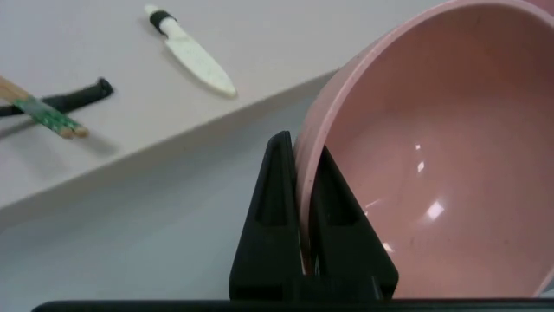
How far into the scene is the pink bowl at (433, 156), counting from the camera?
The depth is 6.7 in.

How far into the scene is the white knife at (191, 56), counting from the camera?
The depth is 11.2 in.

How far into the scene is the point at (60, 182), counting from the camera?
The depth is 7.4 in.

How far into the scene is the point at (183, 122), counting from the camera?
The depth is 9.0 in.

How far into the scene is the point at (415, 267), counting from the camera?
The depth is 6.6 in.

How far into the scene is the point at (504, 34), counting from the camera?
The depth is 4.5 in.

